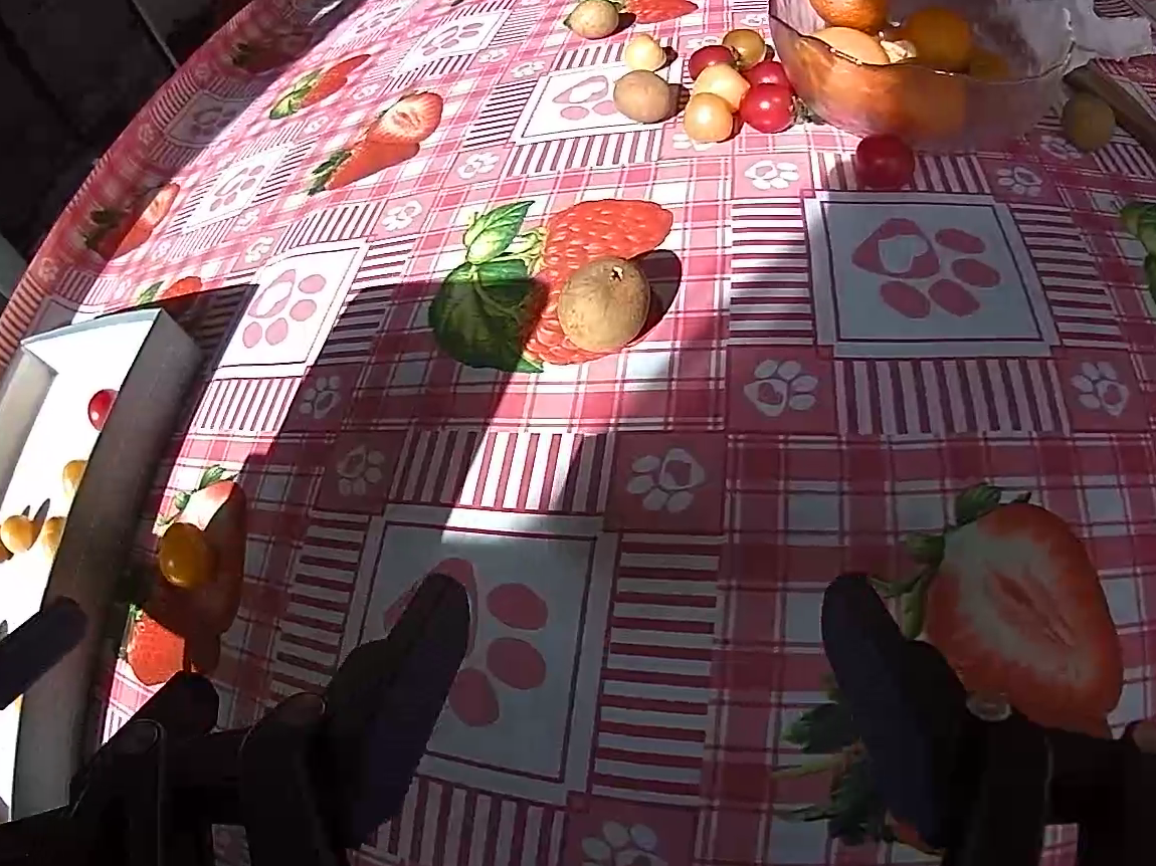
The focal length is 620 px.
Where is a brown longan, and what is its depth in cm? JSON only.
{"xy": [604, 303], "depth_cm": 16.3}
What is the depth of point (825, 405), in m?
0.158
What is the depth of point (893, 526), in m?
0.139
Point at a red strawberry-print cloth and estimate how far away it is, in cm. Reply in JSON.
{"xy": [931, 273], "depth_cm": 17.3}
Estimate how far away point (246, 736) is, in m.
0.063
